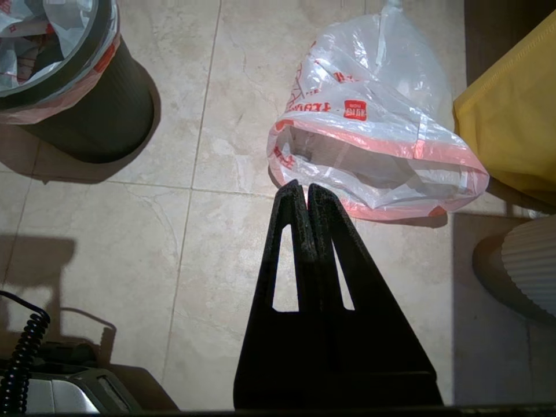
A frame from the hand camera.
Query: Guess how far the spot at pixel x=510, y=160 is from the lens. Report lengths in cm. Digits only.
Result: 56.6
Query: What distance is the spot at pixel x=536, y=226 from the camera at, in cm? Digits only.
Result: 52.8
Query: Along the viewing direction, how far away is the spot at pixel x=288, y=134, in cm? Digits only.
Result: 58.9
Query: The spot at pixel x=134, y=163 is how far from the camera, in cm? Digits only.
Result: 69.6
Query: How much distance separates the camera from the spot at pixel x=101, y=337, in cm? Digits only.
Result: 62.4
Query: How far away does the spot at pixel x=127, y=248 sit from the point where this was shot, in cm? Digits only.
Result: 66.0
Query: Determine whether the spot at pixel x=329, y=137 is located at a distance greater than 100 centimetres from the camera.
Result: nope
